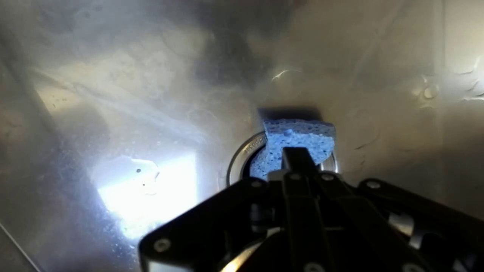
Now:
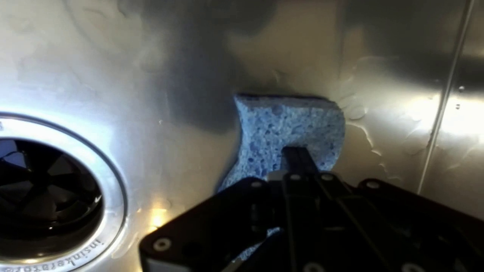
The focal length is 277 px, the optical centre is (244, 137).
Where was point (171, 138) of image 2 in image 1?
[362, 127]
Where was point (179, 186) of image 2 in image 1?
[365, 156]
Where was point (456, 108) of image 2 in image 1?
out of view
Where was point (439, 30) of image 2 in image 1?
out of view
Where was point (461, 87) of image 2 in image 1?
out of view
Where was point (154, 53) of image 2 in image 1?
[355, 81]
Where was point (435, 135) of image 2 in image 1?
out of view
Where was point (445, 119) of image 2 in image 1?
out of view
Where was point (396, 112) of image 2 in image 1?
out of view
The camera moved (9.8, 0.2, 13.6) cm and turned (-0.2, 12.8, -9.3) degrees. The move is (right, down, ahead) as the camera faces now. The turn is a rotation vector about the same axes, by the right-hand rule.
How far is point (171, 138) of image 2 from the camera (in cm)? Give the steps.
Same point in image 1: (362, 127)
Lens distortion: small
With the camera's turn undone = (362, 127) rotated by (0.2, -12.8, 9.3) degrees = (295, 140)
Shift in x = 295 - 171 = 124 px
Pixels from centre = 295 - 244 = 51 px
Depth = (focal length * move right - pixels from centre * move ahead) / shift = (277 * 9.8 - 51 * 13.6) / 124 = (2714.6 - 693.6) / 124 = 2021 / 124 = 16.3 cm
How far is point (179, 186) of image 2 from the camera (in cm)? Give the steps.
Same point in image 1: (365, 156)
Lens distortion: small
With the camera's turn undone = (365, 156) rotated by (0.2, -12.8, 9.3) degrees = (293, 167)
Shift in x = 293 - 179 = 114 px
Pixels from centre = 293 - 244 = 49 px
Depth = (focal length * move right - pixels from centre * move ahead) / shift = (277 * 9.8 - 49 * 13.6) / 114 = (2714.6 - 666.4) / 114 = 2048.2 / 114 = 18.0 cm
